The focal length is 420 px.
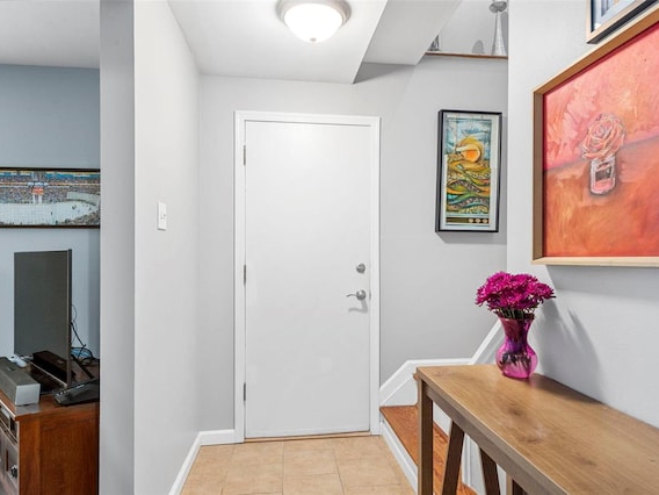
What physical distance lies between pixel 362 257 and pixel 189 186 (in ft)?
3.75

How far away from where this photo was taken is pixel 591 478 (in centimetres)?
69

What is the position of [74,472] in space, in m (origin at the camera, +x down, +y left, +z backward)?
(0.87, 0.99, -1.66)

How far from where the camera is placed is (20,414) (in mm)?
1626

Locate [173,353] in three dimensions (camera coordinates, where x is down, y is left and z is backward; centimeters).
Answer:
(52, 76, -206)

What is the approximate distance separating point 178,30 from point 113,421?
176cm

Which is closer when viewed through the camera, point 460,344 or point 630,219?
point 630,219

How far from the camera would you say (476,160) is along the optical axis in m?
2.77

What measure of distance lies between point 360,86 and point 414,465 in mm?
2255

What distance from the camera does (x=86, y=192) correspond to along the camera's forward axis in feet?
8.82

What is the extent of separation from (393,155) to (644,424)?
2140 mm

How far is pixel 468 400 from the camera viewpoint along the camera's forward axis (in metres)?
1.06

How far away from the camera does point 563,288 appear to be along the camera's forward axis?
1.20 meters

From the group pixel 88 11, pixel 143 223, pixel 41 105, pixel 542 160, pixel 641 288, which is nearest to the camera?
pixel 641 288

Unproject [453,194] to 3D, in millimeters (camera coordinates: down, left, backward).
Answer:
(-350, -821, -2765)

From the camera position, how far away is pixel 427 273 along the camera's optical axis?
2808 mm

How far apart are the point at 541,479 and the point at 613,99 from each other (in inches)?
34.0

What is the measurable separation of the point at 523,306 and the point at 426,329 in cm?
167

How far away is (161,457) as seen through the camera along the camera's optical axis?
1869 mm

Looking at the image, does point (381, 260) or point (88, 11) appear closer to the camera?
point (88, 11)

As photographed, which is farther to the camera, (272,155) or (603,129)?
(272,155)

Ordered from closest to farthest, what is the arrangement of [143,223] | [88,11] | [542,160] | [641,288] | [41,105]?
[641,288], [542,160], [143,223], [88,11], [41,105]

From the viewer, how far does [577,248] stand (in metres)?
1.12
